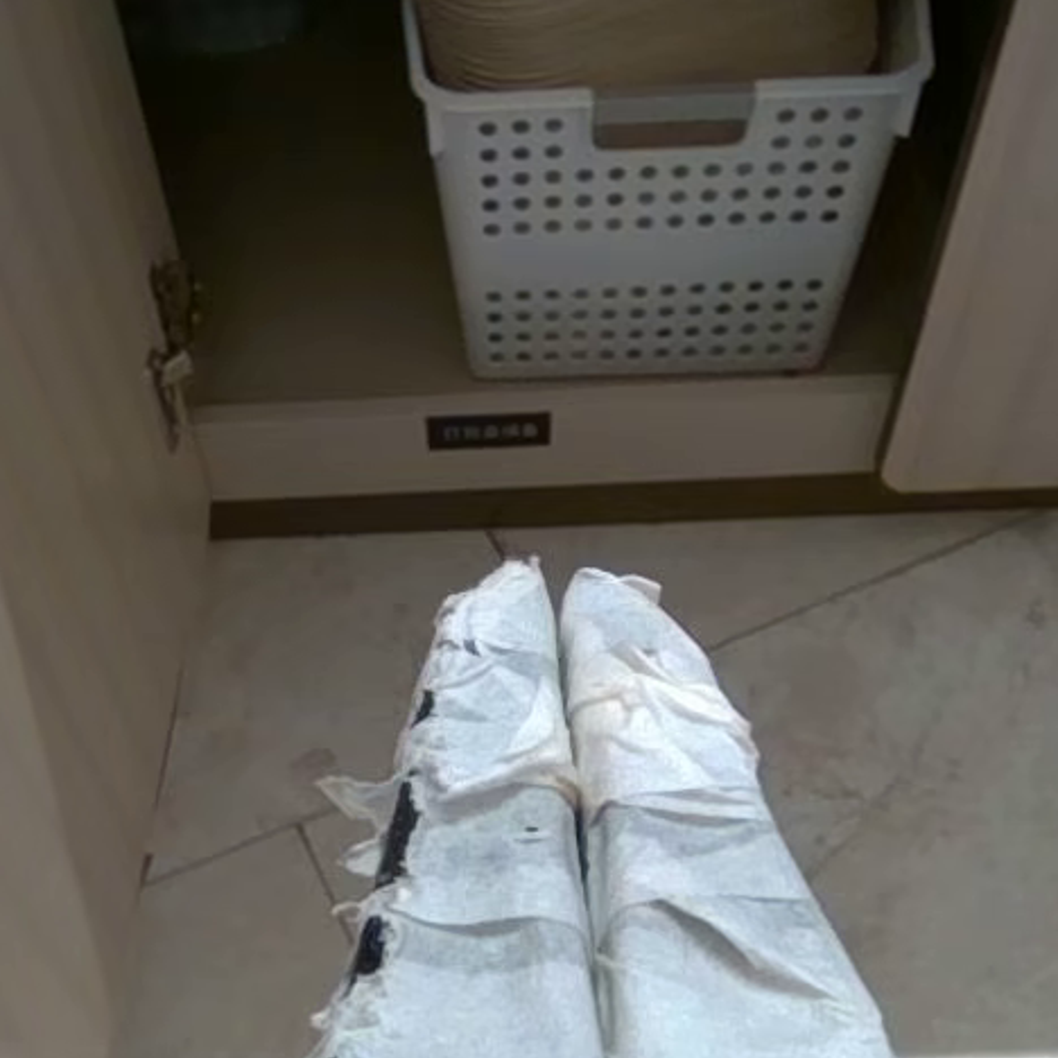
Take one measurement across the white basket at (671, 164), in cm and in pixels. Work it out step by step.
Real span ≈ 24.5 cm
Edge pixels: (443, 211), (912, 115)
Span in pixels = √((912 - 443)² + (211 - 115)²) = 479 px
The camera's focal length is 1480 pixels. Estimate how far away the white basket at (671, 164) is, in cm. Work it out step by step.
Depth = focal length · real span / span in pixels = 1480 · 24.5 / 479 = 75.7 cm
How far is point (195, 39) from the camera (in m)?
1.110
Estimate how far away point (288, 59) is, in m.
1.096
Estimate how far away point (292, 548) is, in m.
0.940
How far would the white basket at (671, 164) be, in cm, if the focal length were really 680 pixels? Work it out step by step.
Depth = focal length · real span / span in pixels = 680 · 24.5 / 479 = 34.8 cm
